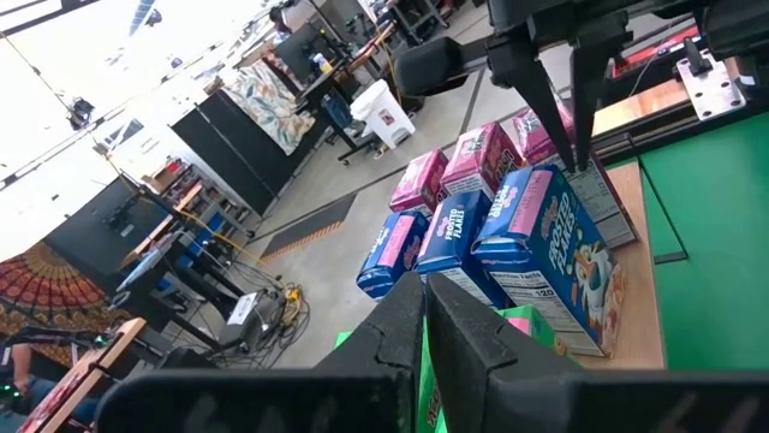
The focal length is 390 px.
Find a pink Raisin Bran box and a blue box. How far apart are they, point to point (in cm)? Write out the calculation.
Pink Raisin Bran box: pixel (487, 158), depth ≈ 32.8 cm
Blue box: pixel (543, 253), depth ≈ 22.6 cm
Difference in the image plane ≈ 7.2 cm
Depth difference = 32.8 - 22.6 = 10.2 cm
Straight-line distance = √(difference in the image plane² + depth difference²) = √(7.2² + 10.2²) = 12.5 cm
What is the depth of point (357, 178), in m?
4.074
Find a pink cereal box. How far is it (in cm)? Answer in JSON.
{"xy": [591, 185], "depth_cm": 28.8}
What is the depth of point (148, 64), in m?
4.619
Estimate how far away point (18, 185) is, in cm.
388.2
